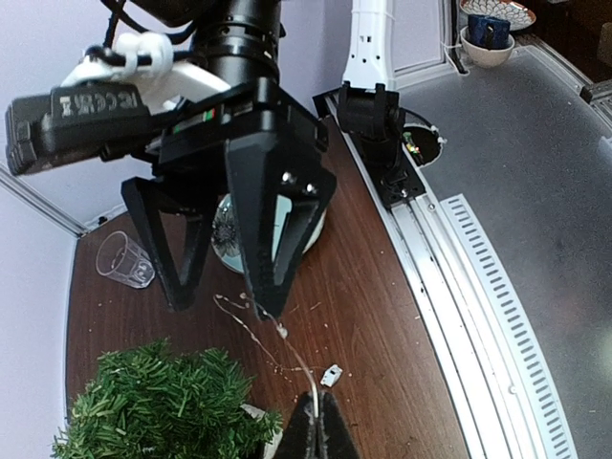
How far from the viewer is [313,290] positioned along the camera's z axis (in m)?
0.445

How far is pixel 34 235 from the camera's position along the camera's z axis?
22.72 inches

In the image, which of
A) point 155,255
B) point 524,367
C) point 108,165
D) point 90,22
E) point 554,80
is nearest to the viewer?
point 155,255

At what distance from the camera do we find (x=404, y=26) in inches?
20.42

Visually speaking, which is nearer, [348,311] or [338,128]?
[348,311]

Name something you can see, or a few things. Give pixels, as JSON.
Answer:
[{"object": "thin string", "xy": [281, 332]}]

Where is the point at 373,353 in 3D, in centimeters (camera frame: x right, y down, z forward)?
(7.4, 14.3, 38.3)

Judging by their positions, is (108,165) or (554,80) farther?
(108,165)

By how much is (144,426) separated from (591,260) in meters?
0.550

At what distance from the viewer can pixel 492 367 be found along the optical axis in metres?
0.328

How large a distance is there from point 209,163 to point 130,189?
0.052 metres

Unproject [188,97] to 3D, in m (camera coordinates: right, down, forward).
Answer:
(-0.059, -0.066, 0.133)

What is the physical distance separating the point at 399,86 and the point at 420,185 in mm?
258

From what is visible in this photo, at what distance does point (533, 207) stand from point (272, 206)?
0.434m

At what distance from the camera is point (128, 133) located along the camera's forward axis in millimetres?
100

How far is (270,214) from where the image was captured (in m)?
0.132

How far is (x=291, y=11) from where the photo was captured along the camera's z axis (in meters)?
0.461

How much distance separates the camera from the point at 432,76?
57.7cm
